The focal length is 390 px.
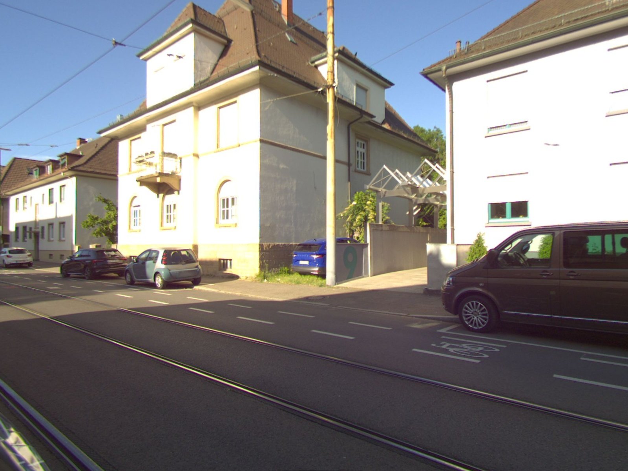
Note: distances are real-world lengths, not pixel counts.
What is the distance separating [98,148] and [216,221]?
23.6 meters

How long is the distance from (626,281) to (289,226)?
13208 mm

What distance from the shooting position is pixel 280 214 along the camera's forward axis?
56.3 ft

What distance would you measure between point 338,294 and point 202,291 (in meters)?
5.21

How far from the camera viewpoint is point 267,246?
16477 millimetres

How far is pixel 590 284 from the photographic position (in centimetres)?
597

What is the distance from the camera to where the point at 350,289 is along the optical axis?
1313cm

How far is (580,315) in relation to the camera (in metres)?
6.10

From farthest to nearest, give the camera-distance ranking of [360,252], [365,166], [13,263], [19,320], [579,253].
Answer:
[13,263] > [365,166] > [360,252] > [19,320] > [579,253]

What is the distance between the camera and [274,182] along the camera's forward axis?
16955mm

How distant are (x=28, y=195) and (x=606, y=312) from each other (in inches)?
1763

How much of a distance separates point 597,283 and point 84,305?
1104 centimetres

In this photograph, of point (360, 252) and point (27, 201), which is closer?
point (360, 252)

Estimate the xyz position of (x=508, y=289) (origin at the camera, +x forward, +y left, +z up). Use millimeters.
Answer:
(6795, -3378, -902)

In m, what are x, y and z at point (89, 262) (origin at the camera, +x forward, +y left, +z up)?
(18.19, 10.40, -1.22)

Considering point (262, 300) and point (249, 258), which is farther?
point (249, 258)

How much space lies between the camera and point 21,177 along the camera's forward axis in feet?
166

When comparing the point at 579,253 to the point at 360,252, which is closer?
the point at 579,253

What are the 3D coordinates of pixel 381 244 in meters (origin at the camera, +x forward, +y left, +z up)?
(16.06, -2.79, -0.35)

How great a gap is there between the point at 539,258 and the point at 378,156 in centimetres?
1925

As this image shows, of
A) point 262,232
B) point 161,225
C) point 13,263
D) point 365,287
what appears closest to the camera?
point 365,287

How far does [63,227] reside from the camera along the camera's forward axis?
31.9 m

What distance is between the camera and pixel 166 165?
815 inches
